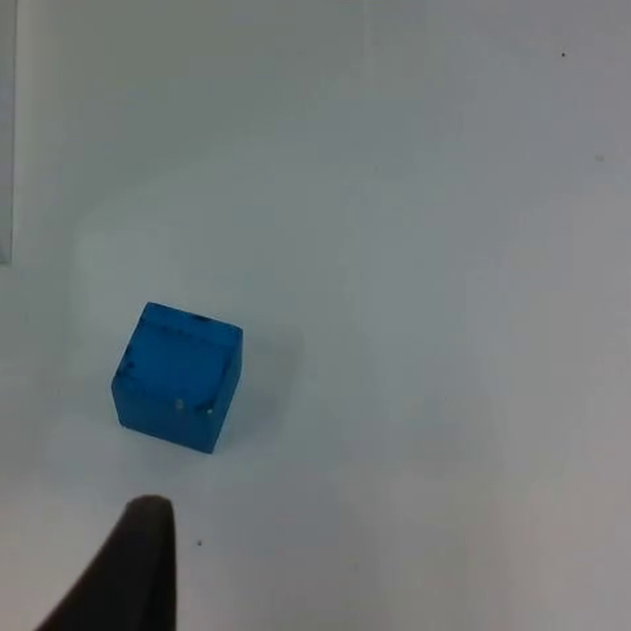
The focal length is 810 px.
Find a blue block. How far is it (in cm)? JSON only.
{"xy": [180, 376], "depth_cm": 37.5}
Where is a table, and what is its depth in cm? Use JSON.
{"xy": [425, 193], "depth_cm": 49.5}
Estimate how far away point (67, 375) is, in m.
0.43
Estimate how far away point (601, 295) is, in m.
0.45
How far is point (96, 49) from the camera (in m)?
0.57
